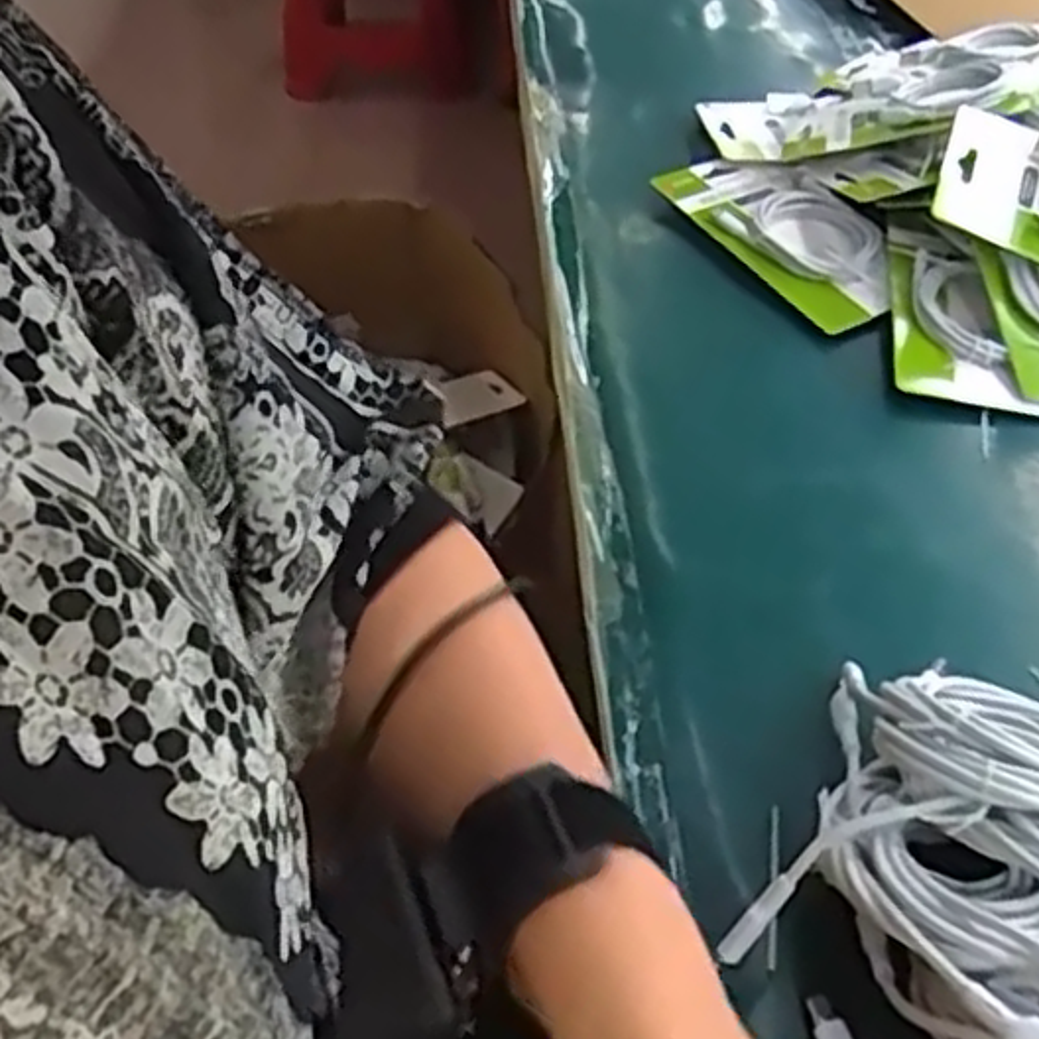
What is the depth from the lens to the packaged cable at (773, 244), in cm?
73.3
